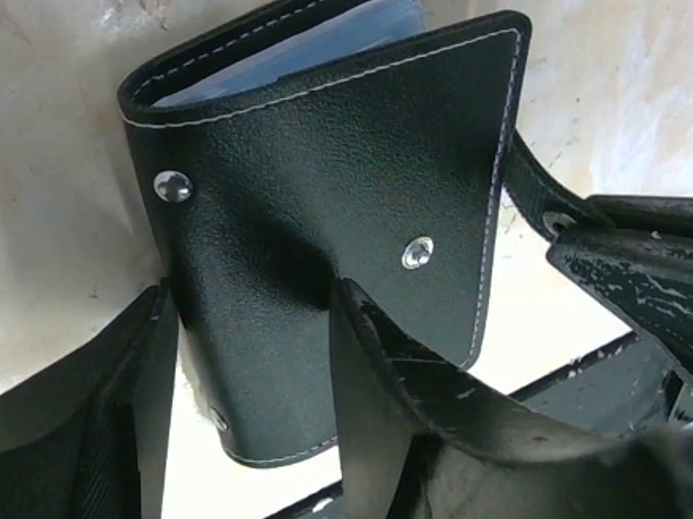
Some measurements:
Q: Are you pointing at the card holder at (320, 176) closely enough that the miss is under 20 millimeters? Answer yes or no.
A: No.
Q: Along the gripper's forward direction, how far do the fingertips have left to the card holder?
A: 8 millimeters.
